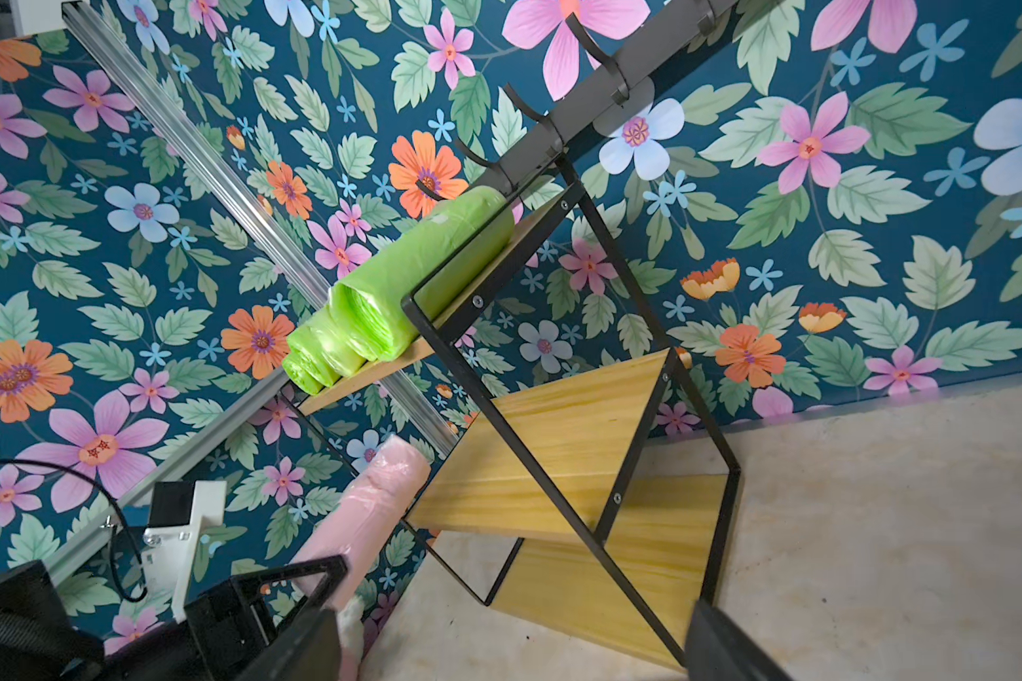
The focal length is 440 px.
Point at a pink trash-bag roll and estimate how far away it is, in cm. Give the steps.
Position in the image: (355, 532)
Opposite edges: (339, 503), (387, 538)
Size in pixels = sqrt((387 - 339)**2 + (538 - 503)**2) = 59 px
Actual size ~ 4.8 cm
Depth = focal length * actual size / size in pixels = 440 * 4.8 / 59 = 35.8 cm
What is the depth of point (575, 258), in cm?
55.8
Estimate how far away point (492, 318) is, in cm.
68.5
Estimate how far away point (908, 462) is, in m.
0.389
